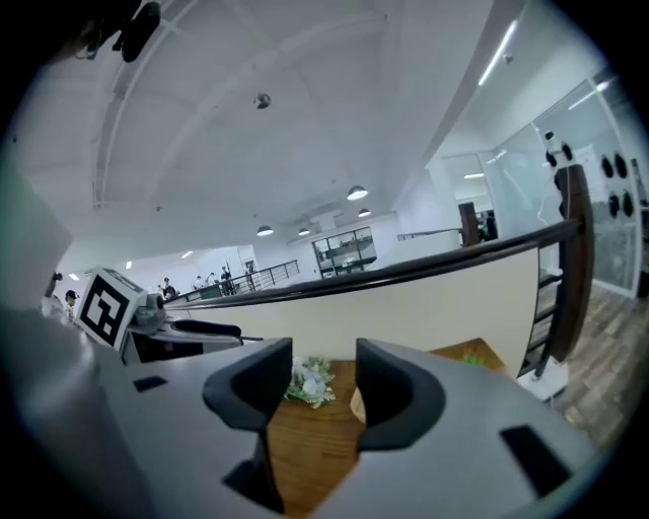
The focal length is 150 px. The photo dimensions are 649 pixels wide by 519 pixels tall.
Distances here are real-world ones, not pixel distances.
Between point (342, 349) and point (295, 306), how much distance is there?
22.4 centimetres

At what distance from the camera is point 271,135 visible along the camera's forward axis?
7.592ft

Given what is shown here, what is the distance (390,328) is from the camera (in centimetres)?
43.7

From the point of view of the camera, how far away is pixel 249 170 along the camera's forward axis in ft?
10.187

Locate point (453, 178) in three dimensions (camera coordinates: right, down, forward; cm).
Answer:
(255.9, -169.6, 229.9)

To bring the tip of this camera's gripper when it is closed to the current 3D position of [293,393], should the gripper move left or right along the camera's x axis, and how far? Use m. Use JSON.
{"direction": "left", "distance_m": 0.080}

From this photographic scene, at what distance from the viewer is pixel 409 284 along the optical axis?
406 millimetres

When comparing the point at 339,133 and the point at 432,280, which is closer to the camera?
the point at 432,280

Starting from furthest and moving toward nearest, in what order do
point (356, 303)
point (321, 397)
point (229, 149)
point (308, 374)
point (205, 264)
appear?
point (205, 264) → point (229, 149) → point (356, 303) → point (308, 374) → point (321, 397)

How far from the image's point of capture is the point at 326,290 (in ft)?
1.641

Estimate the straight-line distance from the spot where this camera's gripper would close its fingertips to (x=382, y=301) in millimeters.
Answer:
378

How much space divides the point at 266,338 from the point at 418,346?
1.931ft

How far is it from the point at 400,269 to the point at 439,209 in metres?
2.985

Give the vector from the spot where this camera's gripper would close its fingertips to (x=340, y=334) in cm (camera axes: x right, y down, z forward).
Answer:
(5.5, 18.6, 38.3)

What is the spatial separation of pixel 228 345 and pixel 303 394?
0.316m

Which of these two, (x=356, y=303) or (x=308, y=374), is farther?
(x=356, y=303)

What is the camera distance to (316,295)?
502 millimetres

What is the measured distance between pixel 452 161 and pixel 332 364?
12.663ft

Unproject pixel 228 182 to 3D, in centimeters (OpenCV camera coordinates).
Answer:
(-242.1, -201.0, 318.1)

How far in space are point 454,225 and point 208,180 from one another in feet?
17.423

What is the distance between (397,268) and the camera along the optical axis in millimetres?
469

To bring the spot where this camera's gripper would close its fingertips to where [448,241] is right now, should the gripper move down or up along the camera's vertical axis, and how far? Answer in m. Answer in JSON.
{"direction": "up", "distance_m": 0.331}

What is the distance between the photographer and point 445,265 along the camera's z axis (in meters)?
0.390

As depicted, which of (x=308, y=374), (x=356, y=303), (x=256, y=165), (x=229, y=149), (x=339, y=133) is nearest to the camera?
(x=308, y=374)

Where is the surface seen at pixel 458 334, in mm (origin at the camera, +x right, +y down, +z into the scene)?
(423, 225, 370)

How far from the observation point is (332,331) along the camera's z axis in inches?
19.60

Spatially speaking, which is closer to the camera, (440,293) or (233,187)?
(440,293)
